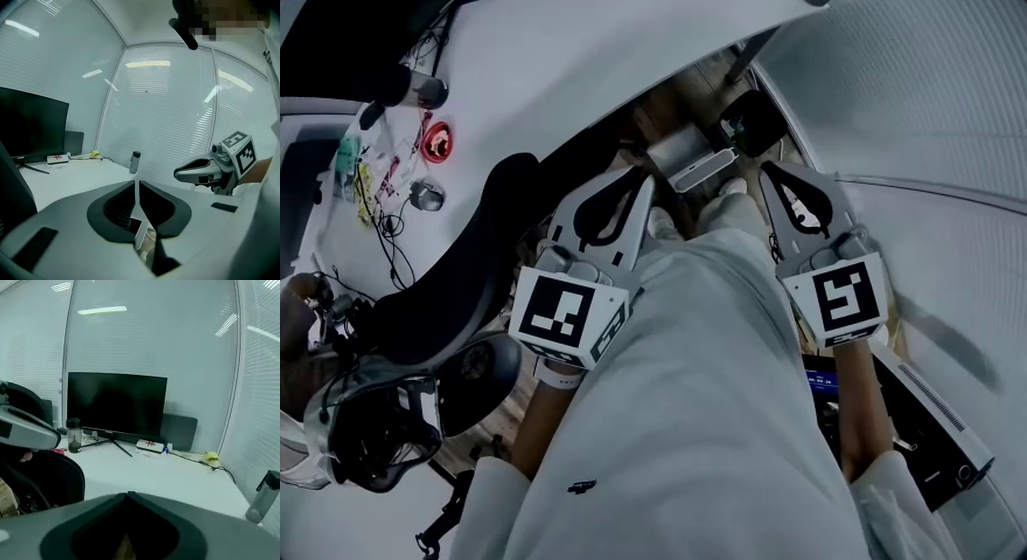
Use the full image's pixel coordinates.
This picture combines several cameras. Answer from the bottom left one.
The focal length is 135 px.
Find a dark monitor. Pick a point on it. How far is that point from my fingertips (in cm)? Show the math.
Where the fingertips would meet: pixel (118, 491), depth ~ 10.7 cm
Dark monitor: pixel (117, 404), depth ~ 77.8 cm
Forward = object depth - fingertip depth = 77.8 - 10.7 = 67.1 cm
Right of the fingertips ~ -4.6 cm
Down from the fingertips ~ -19.0 cm
Straight-line distance = sqrt(forward**2 + right**2 + down**2) = sqrt(67.1**2 + (-4.6)**2 + (-19.0)**2) = 69.9 cm
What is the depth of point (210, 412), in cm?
83.0
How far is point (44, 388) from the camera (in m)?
1.02
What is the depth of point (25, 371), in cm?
101.5
